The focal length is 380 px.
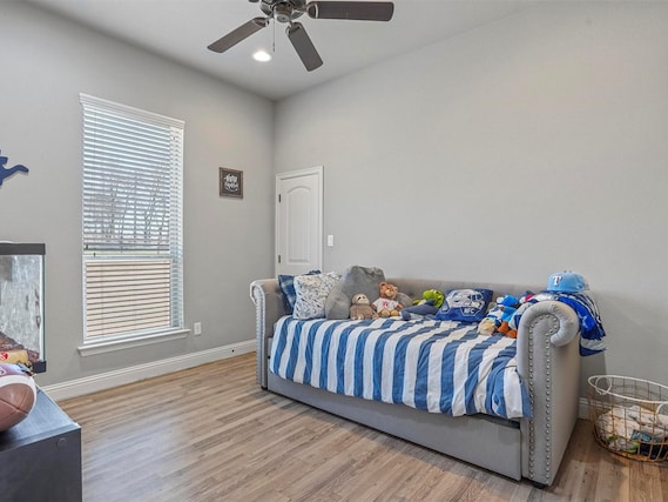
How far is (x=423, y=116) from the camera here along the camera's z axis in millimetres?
3415

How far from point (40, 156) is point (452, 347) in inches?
123

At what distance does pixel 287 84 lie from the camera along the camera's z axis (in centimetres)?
412

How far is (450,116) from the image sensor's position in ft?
10.7

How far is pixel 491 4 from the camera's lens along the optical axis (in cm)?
280

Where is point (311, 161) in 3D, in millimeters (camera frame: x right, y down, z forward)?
(-250, -992, 4240)

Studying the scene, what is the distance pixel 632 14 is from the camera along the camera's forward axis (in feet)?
8.09

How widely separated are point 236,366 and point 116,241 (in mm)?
1586

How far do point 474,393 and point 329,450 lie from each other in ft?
2.85

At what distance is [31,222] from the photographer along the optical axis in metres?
2.74

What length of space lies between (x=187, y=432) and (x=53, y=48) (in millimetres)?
2944

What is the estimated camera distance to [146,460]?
2021 millimetres

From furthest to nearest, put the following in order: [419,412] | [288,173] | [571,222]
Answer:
[288,173] > [571,222] > [419,412]

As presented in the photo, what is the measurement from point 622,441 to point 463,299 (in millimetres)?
1187

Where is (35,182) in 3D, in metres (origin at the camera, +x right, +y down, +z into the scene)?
(-2.18, -0.50, 2.77)

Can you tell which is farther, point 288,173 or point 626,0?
point 288,173

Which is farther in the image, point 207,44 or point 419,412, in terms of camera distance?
point 207,44

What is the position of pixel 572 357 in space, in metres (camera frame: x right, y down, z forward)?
(1.33, 0.59, 2.13)

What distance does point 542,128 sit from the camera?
280 centimetres

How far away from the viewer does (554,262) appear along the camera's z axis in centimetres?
274

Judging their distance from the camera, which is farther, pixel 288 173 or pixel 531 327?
pixel 288 173

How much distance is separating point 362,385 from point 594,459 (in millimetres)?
1301

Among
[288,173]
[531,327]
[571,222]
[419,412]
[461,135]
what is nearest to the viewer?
[531,327]
